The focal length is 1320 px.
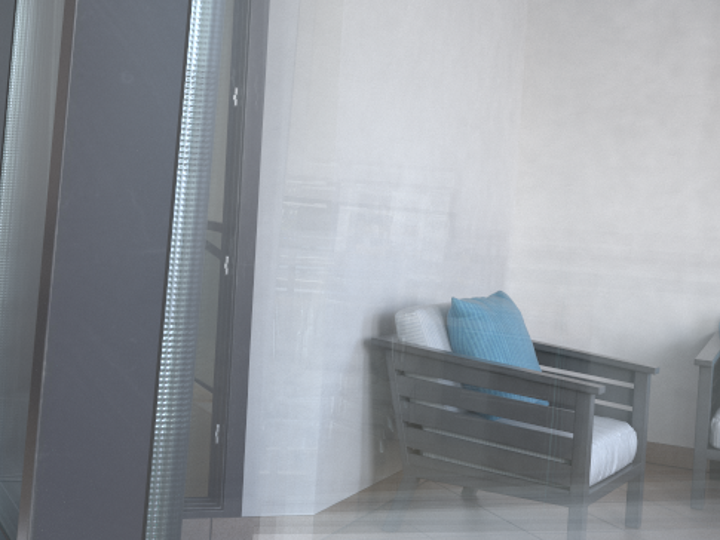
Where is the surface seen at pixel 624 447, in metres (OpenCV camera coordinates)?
(0.13, 0.09, 0.65)

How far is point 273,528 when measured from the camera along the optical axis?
108 cm

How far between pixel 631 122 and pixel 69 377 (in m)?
0.86

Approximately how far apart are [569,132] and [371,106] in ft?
0.88

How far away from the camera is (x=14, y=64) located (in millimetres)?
2499

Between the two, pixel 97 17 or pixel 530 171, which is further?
pixel 97 17

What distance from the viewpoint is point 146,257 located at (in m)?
1.40

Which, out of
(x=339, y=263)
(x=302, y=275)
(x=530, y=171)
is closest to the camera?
(x=530, y=171)

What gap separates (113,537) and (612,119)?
2.99 ft

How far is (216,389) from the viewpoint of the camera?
1245 mm

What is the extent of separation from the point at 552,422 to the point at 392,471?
0.20 metres

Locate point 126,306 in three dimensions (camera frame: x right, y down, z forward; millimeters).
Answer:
(-247, 38, 1400)

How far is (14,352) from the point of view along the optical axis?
2270 millimetres

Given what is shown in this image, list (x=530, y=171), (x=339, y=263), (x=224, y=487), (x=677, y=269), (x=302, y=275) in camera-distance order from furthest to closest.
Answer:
(x=224, y=487) → (x=302, y=275) → (x=339, y=263) → (x=530, y=171) → (x=677, y=269)

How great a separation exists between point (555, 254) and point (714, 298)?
136 mm

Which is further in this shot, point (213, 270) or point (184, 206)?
point (184, 206)

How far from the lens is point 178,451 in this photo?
134 centimetres

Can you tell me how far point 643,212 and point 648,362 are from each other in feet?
0.24

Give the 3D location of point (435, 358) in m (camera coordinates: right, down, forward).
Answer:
(0.05, 0.06, 0.84)

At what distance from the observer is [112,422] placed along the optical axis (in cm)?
140

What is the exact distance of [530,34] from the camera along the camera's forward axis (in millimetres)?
755

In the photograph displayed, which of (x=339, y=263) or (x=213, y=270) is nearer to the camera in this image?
(x=339, y=263)

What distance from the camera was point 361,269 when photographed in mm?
957
